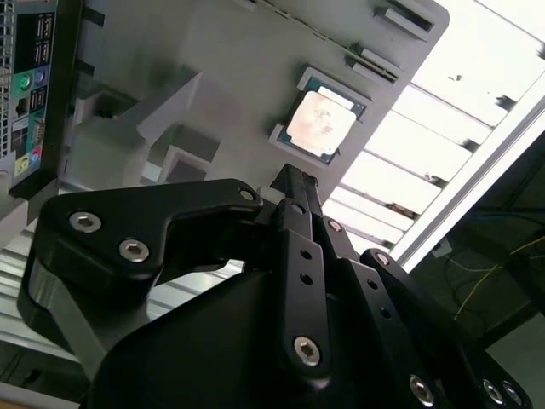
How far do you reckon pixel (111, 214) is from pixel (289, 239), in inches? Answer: 1.8 inches
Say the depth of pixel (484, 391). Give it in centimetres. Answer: 7.5 centimetres
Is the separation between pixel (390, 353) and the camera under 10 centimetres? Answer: Yes
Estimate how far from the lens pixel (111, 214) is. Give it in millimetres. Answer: 77 millimetres
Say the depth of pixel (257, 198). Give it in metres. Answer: 0.117 metres
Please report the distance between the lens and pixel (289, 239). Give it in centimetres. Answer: 9.6 centimetres
